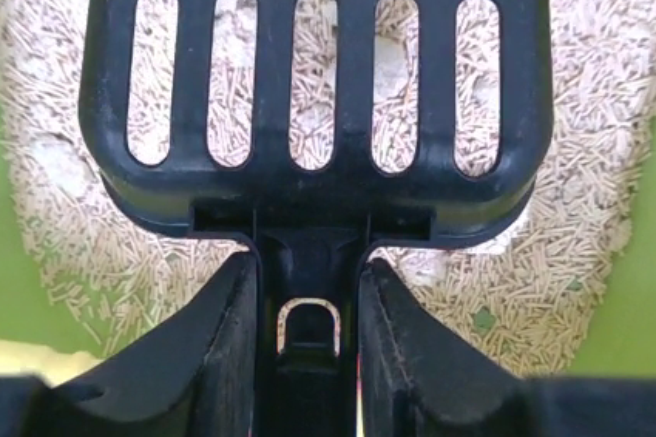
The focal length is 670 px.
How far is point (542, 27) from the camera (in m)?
0.128
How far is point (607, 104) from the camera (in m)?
0.225
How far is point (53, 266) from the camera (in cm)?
26.3
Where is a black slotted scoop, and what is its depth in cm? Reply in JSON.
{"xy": [312, 218], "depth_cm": 13.0}
